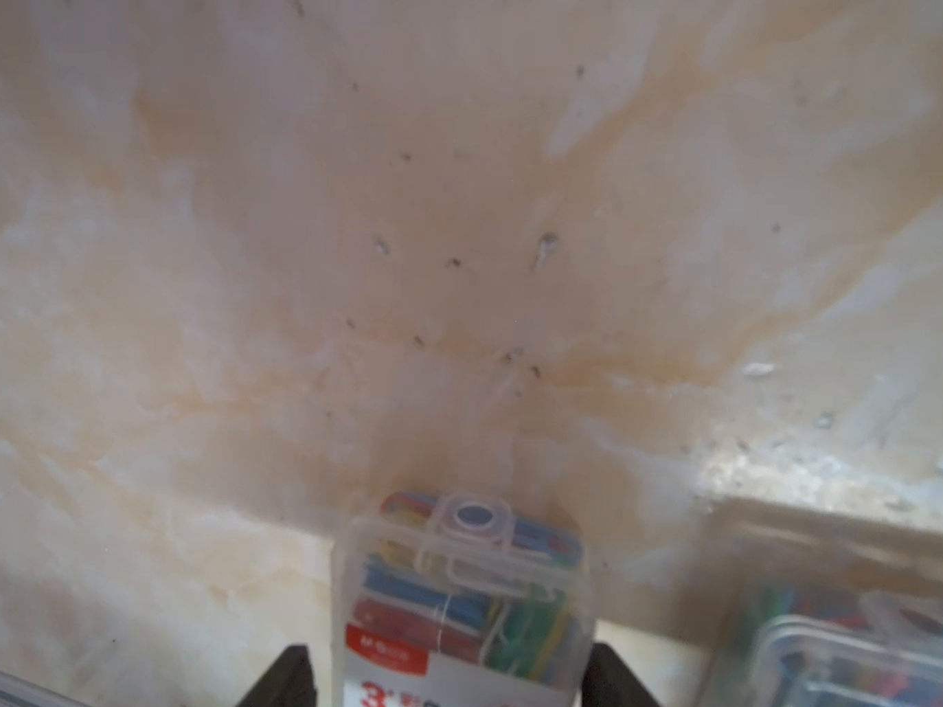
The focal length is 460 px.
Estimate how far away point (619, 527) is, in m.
0.099
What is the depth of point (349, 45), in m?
0.081
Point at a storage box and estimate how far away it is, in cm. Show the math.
Position in the image: (466, 616)
Edge pixels: (334, 654), (586, 661)
Size in pixels = √((586 − 334)² + (661 − 654)²) = 252 px
Physical size ≈ 4.9 cm
Distance = focal length × physical size / size in pixels = 460 × 4.9 / 252 = 8.9 cm
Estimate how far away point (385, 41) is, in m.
0.079
